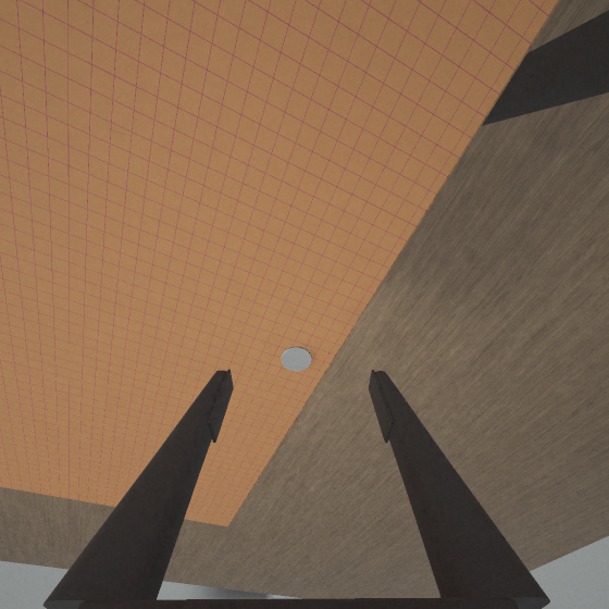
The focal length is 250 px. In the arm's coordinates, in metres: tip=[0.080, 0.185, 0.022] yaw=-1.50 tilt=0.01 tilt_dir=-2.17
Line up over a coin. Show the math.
Coin: at (296, 358)
Spot straight below the gripper: (301, 313)
Gap right in the picture ≈ -0.004 m
Gap up in the picture ≈ -0.040 m
Picture right, in the arm's axes = (cos(yaw), sin(yaw)) = (cos(-1.50), sin(-1.50)) = (0.071, -0.997)
Picture up, in the arm's axes = (-sin(yaw), cos(yaw)) = (0.997, 0.071)
Move = gap right × picture right + gap up × picture up = -0.004 × (0.071, -0.997) + (-0.040) × (0.997, 0.071) = (-0.040, 0.001) m
New position = tip + move = (0.080, 0.185) + (-0.040, 0.001) = (0.040, 0.186) m
Length of the move = √((-0.040)² + 0.001²) = 0.040 m
Lined up before the move (within 0.02 m)? 0.040 ≥ 0.02, so no
